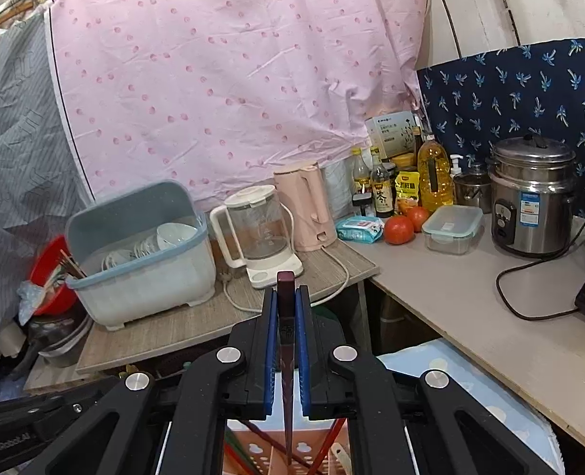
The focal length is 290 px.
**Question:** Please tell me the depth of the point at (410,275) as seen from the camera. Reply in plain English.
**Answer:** The point at (410,275) lies at roughly 679 millimetres from the camera.

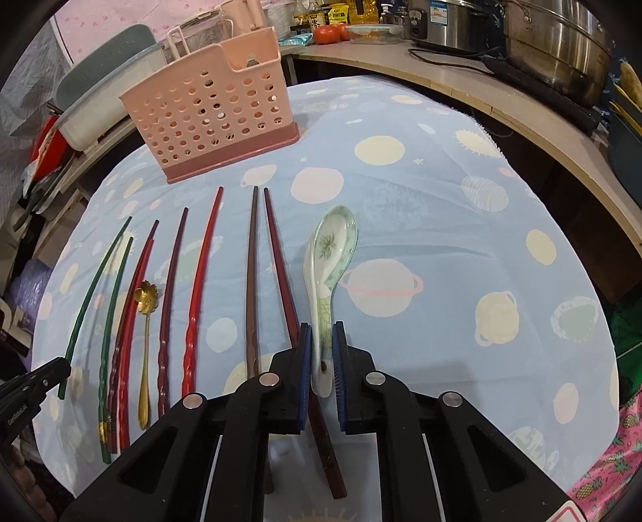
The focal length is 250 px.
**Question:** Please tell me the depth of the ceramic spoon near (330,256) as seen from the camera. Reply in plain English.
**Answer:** The ceramic spoon near (330,256) lies at roughly 161 millimetres from the camera.

